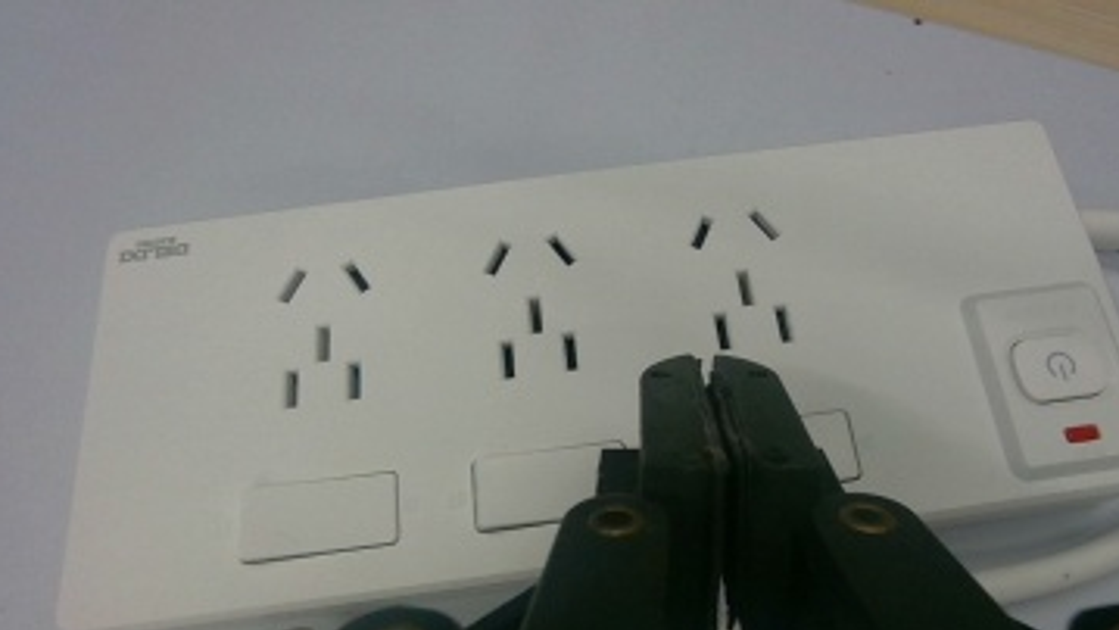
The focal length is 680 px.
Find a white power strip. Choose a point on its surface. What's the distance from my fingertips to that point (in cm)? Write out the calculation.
Where the fingertips would meet: at (697, 412), depth: about 11.2 cm
White power strip: at (372, 357), depth: about 13.8 cm
Forward = object depth - fingertip depth = 13.8 - 11.2 = 2.6 cm
Right of the fingertips: about -6.4 cm
Down from the fingertips: about -1.0 cm
Distance = sqrt(forward^2 + right^2 + down^2) = sqrt(2.6^2 + (-6.4)^2 + (-1.0)^2) = 7.0 cm
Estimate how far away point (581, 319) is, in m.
0.140
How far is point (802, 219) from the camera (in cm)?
14.6
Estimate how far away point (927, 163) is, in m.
0.150
